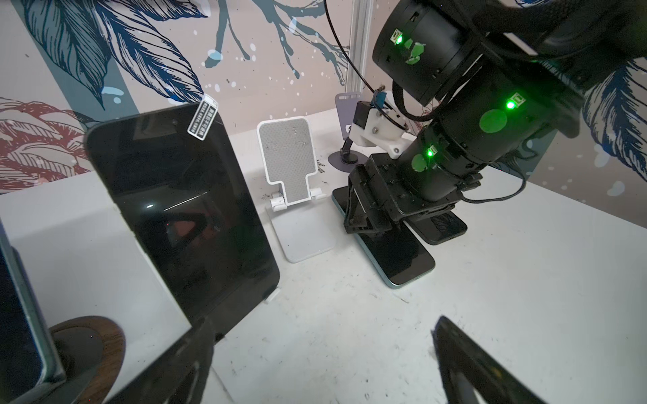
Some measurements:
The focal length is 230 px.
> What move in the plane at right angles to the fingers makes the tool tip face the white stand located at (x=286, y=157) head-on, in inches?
left: 1.5in, up: 0.2in
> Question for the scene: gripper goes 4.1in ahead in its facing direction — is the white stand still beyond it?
yes
